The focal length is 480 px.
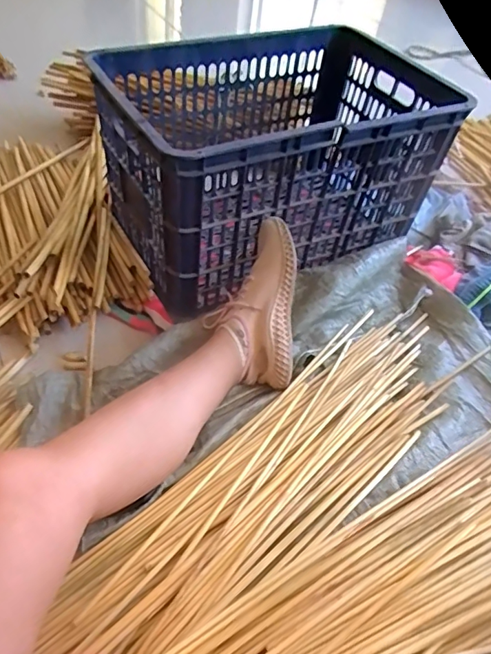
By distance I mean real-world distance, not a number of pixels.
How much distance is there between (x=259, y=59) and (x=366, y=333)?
51.2 cm

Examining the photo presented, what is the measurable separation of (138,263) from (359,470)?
1.587ft

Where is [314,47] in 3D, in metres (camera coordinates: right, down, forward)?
(0.120, -0.491, 0.931)

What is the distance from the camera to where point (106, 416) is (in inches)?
20.30

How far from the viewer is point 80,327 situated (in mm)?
747

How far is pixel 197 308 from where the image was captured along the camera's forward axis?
77.7 centimetres

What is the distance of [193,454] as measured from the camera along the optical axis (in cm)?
59.8

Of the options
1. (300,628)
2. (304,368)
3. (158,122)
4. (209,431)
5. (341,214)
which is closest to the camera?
(300,628)

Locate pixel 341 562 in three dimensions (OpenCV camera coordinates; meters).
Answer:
(0.103, 0.251, 0.485)

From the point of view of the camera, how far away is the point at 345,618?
1.503 ft

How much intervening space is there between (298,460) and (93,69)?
60.5cm

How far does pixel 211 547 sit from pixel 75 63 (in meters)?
1.10

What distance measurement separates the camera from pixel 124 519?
52.8 centimetres

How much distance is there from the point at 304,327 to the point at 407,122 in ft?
1.02

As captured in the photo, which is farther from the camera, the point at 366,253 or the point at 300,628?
the point at 366,253

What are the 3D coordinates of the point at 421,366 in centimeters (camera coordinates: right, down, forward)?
(26.2, 6.3, 72.7)

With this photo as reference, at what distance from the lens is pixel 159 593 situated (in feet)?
1.49

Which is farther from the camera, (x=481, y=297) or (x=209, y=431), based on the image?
(x=481, y=297)

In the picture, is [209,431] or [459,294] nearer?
[209,431]

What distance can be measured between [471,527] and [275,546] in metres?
0.23

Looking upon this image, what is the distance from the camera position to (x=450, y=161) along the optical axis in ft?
4.11

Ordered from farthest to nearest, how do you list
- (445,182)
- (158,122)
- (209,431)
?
(445,182) → (158,122) → (209,431)

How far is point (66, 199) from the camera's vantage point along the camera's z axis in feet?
2.99
